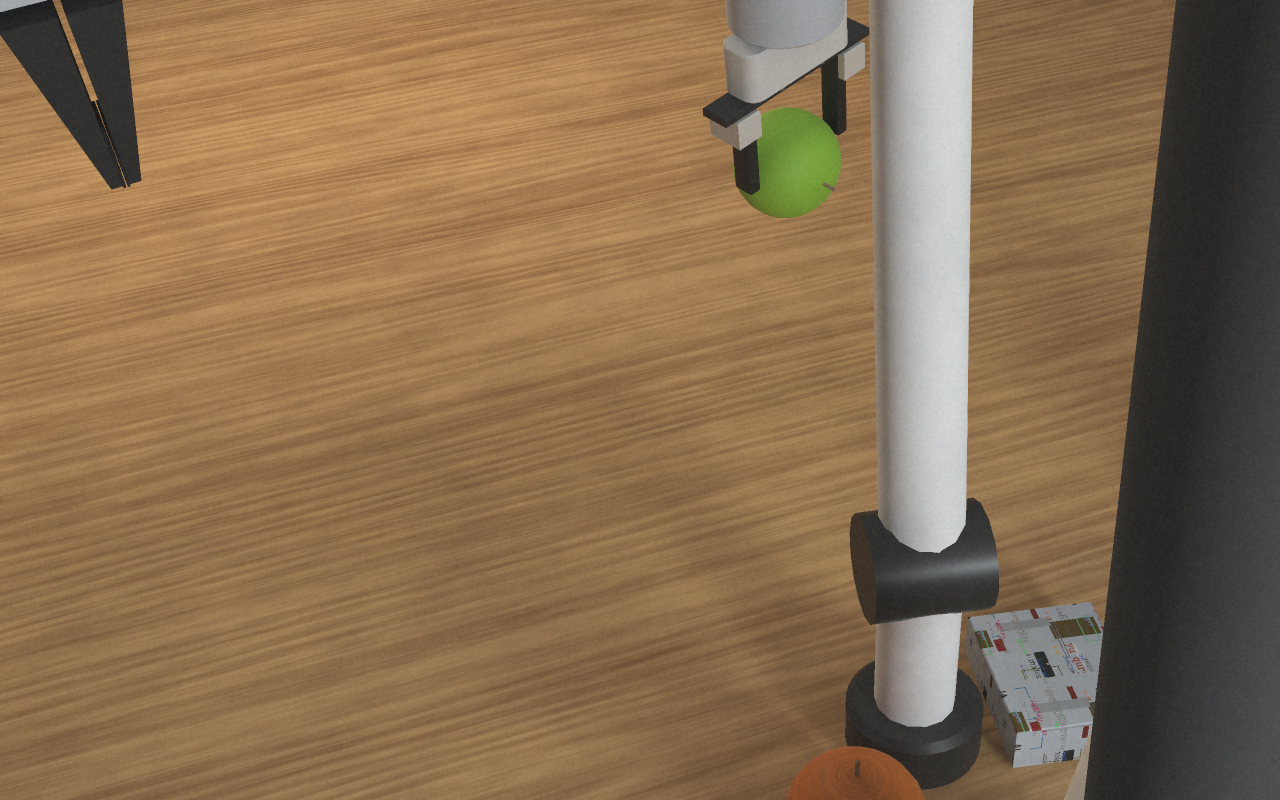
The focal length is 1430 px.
farther from lens, point <903, 698> or point <1258, 217> = point <903, 698>
measured distance point <792, 26> to the box @ <1038, 678> (centimeters) = 38
camera range to the box @ <1038, 678> (centimeters) = 77
depth of point <868, 630> (centimeters) = 85
